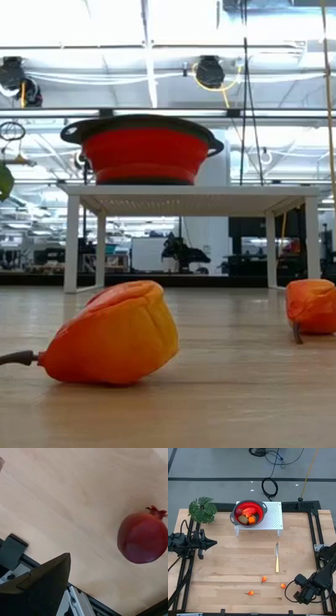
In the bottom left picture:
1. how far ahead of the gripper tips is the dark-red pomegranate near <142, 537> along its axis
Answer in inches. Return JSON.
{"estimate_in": 0.7}
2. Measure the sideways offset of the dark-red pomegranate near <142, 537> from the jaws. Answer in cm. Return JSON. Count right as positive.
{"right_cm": 1.9}
